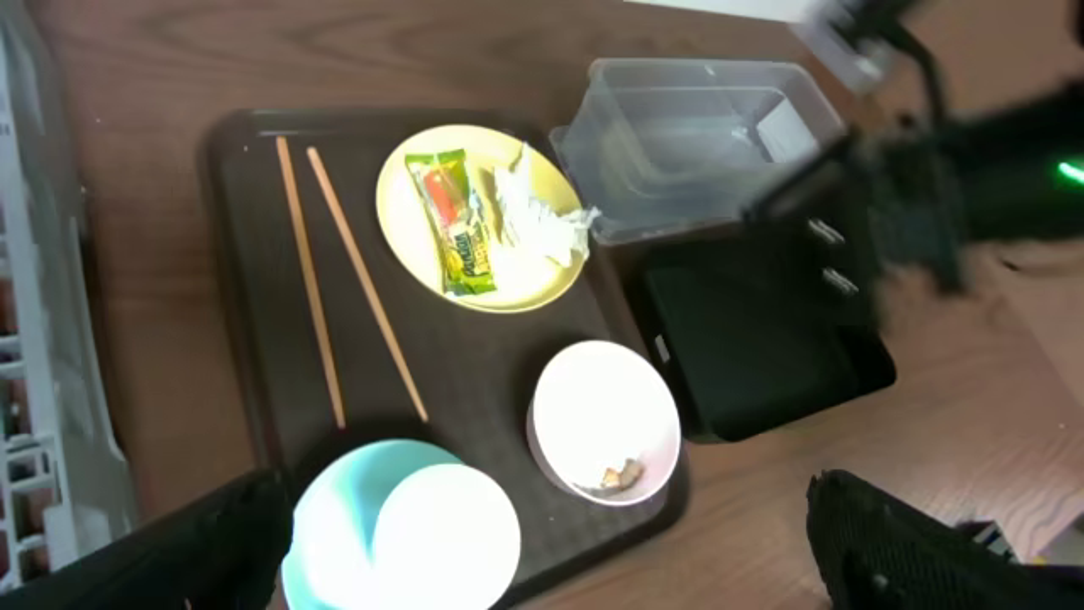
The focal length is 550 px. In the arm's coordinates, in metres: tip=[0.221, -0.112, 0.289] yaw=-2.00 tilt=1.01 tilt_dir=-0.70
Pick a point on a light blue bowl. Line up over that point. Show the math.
Light blue bowl: pixel (326, 565)
Spot straight below the gripper: (370, 565)
Error right in the image ≈ -0.016 m
Error up in the image ≈ 0.004 m
Image right, in the arm's axes = (cos(yaw), sin(yaw)) = (cos(-2.00), sin(-2.00)) = (-0.416, -0.909)
Image up, in the arm's axes = (-sin(yaw), cos(yaw)) = (0.909, -0.416)
Move = error right · image right + error up · image up = -0.016 · (-0.416, -0.909) + 0.004 · (0.909, -0.416) = (0.010, 0.013) m
Target = tip + move = (0.221, -0.112) + (0.010, 0.013) = (0.231, -0.099) m
Distance to move = √(0.010² + 0.013²) = 0.016 m
Lined up to begin with (within 0.02 m)? 0.016 < 0.02, so yes
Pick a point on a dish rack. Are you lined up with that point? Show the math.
Dish rack: pixel (65, 482)
Spot straight below the gripper: (370, 565)
Error right in the image ≈ -0.128 m
Error up in the image ≈ 0.026 m
Image right, in the arm's axes = (cos(yaw), sin(yaw)) = (cos(-2.00), sin(-2.00)) = (-0.416, -0.909)
Image up, in the arm's axes = (-sin(yaw), cos(yaw)) = (0.909, -0.416)
Move = error right · image right + error up · image up = -0.128 · (-0.416, -0.909) + 0.026 · (0.909, -0.416) = (0.077, 0.106) m
Target = tip + move = (0.221, -0.112) + (0.077, 0.106) = (0.298, -0.006) m
Distance to move = √(0.077² + 0.106²) = 0.131 m
Lined up (within 0.02 m)? 0.131 ≥ 0.02, so no
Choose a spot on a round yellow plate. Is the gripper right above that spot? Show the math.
Round yellow plate: pixel (536, 280)
Spot straight below the gripper: (370, 565)
Error right in the image ≈ 0.114 m
Error up in the image ≈ 0.231 m
Image right, in the arm's axes = (cos(yaw), sin(yaw)) = (cos(-2.00), sin(-2.00)) = (-0.416, -0.909)
Image up, in the arm's axes = (-sin(yaw), cos(yaw)) = (0.909, -0.416)
Move = error right · image right + error up · image up = 0.114 · (-0.416, -0.909) + 0.231 · (0.909, -0.416) = (0.163, -0.200) m
Target = tip + move = (0.221, -0.112) + (0.163, -0.200) = (0.384, -0.312) m
Distance to move = √(0.163² + (-0.200)²) = 0.258 m
Lined up (within 0.02 m)? 0.258 ≥ 0.02, so no
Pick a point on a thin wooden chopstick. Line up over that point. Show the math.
Thin wooden chopstick: pixel (314, 153)
Spot straight below the gripper: (370, 565)
Error right in the image ≈ -0.080 m
Error up in the image ≈ 0.303 m
Image right, in the arm's axes = (cos(yaw), sin(yaw)) = (cos(-2.00), sin(-2.00)) = (-0.416, -0.909)
Image up, in the arm's axes = (-sin(yaw), cos(yaw)) = (0.909, -0.416)
Move = error right · image right + error up · image up = -0.080 · (-0.416, -0.909) + 0.303 · (0.909, -0.416) = (0.309, -0.053) m
Target = tip + move = (0.221, -0.112) + (0.309, -0.053) = (0.530, -0.165) m
Distance to move = √(0.309² + (-0.053)²) = 0.314 m
Lined up to begin with (within 0.02 m)? 0.314 ≥ 0.02, so no
